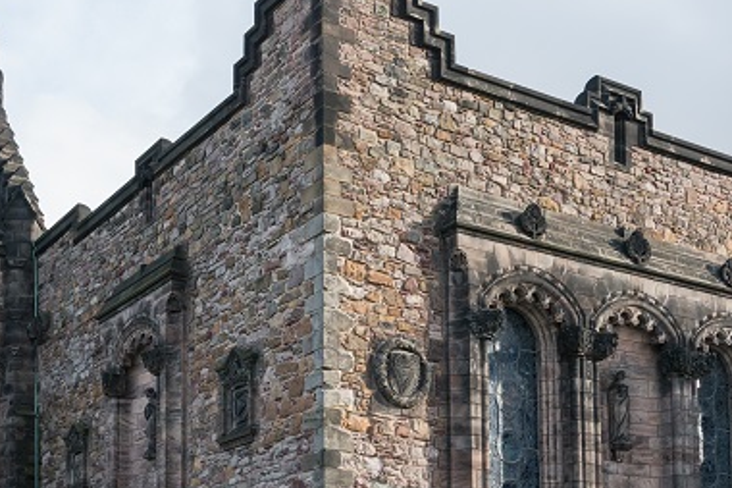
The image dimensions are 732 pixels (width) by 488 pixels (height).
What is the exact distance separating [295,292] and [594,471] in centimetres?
471

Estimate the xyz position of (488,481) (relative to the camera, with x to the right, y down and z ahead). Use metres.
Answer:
(1.47, 2.86, 17.08)

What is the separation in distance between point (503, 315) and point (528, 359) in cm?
101

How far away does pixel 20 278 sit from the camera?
25.6 m

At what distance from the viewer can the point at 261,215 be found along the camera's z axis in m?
17.9

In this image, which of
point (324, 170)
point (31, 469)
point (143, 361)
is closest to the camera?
point (324, 170)

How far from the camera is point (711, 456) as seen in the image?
2070cm

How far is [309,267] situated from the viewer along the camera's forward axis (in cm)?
1664

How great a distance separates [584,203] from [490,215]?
1944 mm

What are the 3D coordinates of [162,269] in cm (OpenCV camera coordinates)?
(-287, 35, 1978)

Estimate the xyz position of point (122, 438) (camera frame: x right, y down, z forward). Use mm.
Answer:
(-3683, 2945, 21061)

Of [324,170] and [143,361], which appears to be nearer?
[324,170]

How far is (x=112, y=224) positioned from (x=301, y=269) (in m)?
6.70

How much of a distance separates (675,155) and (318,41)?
20.7 feet

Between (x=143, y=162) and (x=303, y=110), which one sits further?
(x=143, y=162)

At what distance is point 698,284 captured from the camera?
20221mm

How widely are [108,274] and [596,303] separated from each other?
26.2 feet

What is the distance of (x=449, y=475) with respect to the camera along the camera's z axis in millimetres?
16887

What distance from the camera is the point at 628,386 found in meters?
19.3

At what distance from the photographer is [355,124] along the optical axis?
17149 millimetres

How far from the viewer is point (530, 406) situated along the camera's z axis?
60.4 feet

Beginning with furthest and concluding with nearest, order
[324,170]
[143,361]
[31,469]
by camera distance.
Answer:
[31,469], [143,361], [324,170]
